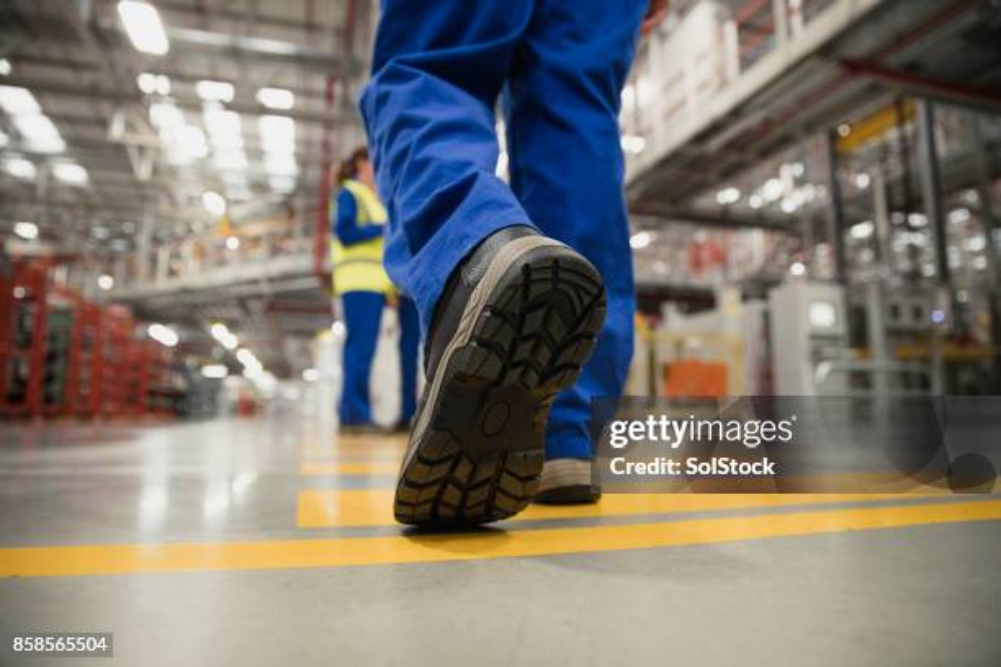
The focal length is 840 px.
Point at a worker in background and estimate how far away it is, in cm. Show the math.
Location: (367, 295)
Endpoints: (354, 154), (373, 425)
Size in the image = sqrt((373 - 354)^2 + (425 - 154)^2) = 272 px
Real size: about 159.8 cm
Distance from the camera = focal length * real size / size in the image = 840 * 159.8 / 272 = 493.5 cm
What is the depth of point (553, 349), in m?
1.516
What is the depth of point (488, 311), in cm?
147.7
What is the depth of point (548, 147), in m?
1.951
